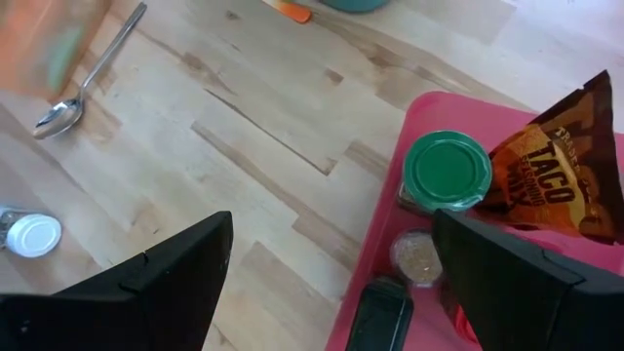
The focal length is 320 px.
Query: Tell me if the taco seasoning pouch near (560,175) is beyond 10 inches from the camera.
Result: nope
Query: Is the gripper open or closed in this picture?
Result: It is open.
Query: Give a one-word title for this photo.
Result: Tabletop
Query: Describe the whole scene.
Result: A gripper's two dark fingers reach over a light wood-patterned surface. On the right, a pink tray holds several containers and a shiny brown and orange packet, while a metal spoon and a small container with a white lid lie on the left. Something blurry fills the top left corner.
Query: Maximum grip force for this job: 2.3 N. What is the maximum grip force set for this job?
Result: The maximum grip force is 2.3 N.
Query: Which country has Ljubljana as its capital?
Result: Ljubljana is the capital of Slovenia.
